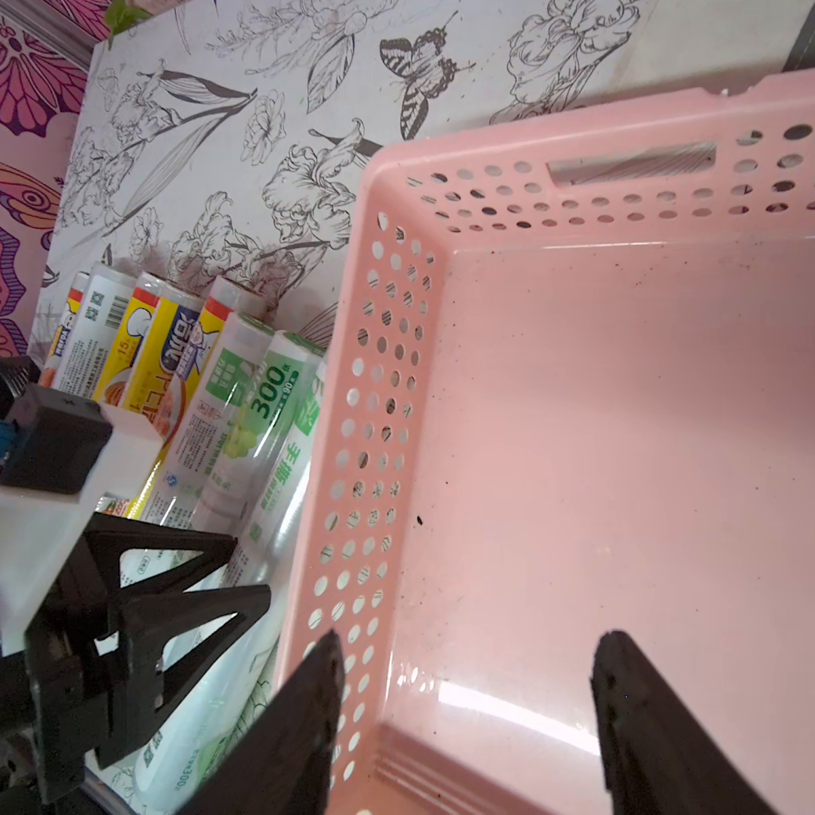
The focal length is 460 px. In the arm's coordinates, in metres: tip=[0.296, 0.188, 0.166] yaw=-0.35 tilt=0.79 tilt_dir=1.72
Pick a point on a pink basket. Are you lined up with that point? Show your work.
Pink basket: at (716, 392)
Spot straight below the gripper: (606, 570)
Offset right in the picture ≈ 0.055 m
Offset up in the picture ≈ 0.080 m
Picture right, in the arm's axes = (cos(yaw), sin(yaw)) = (cos(-0.35), sin(-0.35)) = (0.939, -0.343)
Picture up, in the arm's axes = (-sin(yaw), cos(yaw)) = (0.343, 0.939)
Move = offset right · picture right + offset up · picture up = 0.055 · (0.939, -0.343) + 0.080 · (0.343, 0.939) = (0.079, 0.056) m
Goal = tip + move = (0.296, 0.188) + (0.079, 0.056) = (0.375, 0.244) m
Length of the move = √(0.079² + 0.056²) = 0.097 m
Lined up (within 0.02 m)? 0.097 ≥ 0.02, so no
